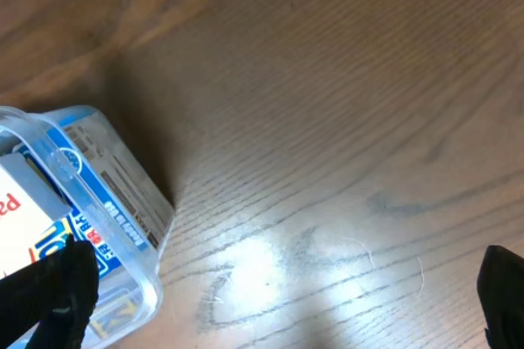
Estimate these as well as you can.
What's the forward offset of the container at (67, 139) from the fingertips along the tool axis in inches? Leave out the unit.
4.3

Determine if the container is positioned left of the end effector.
Yes

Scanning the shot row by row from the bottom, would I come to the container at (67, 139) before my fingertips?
No

